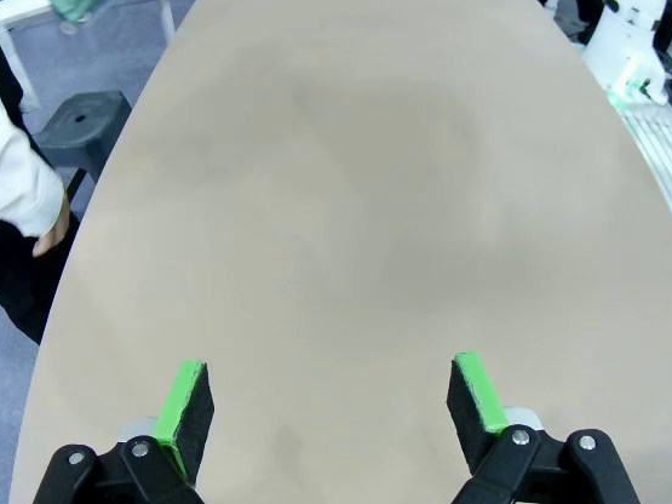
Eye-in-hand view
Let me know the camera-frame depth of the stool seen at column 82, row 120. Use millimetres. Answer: 1149 mm
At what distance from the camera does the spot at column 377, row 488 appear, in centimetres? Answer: 24.4 cm
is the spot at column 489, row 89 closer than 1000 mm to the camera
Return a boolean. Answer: true
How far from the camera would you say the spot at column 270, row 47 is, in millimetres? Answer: 514 mm
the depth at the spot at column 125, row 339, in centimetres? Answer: 29.6 cm
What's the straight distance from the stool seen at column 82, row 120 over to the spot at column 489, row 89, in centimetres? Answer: 119.0 cm
